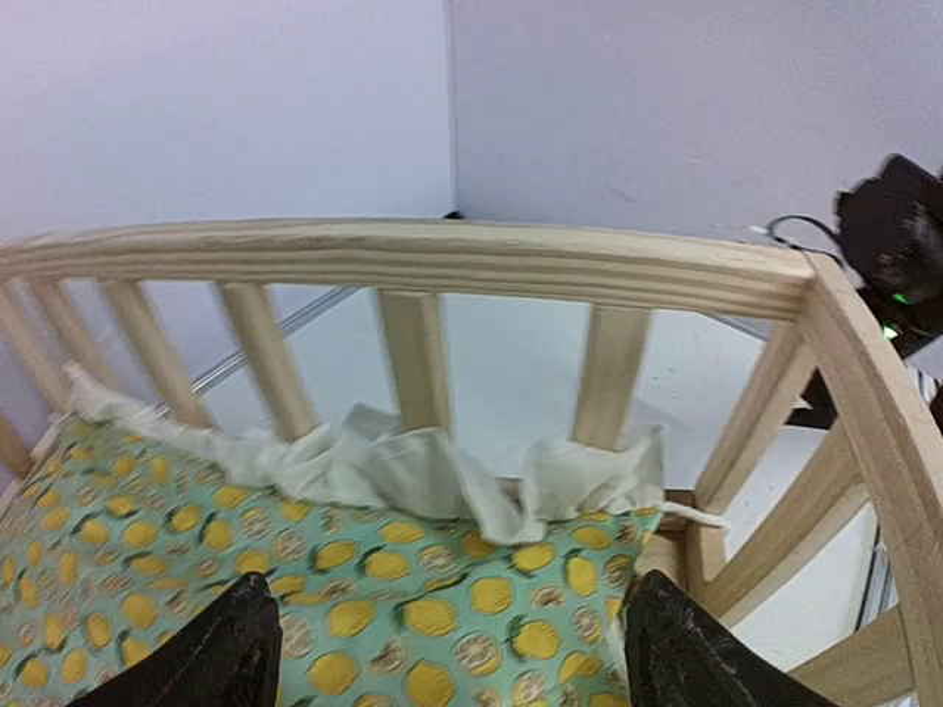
### Relative to where the hand is now, is the pillow seen at (128, 530) left or right?
left

### If we only count the gripper's forward direction, how far is the slat seen at (246, 302) from the fingertips (millimetres)? Digits only.
152

### side-to-side offset of the slat seen at (246, 302) from fingertips
Use millimetres.
101 to the left

### So how far away from us is the pillow seen at (128, 530) in this picture (millimetres)? Digits only.
237

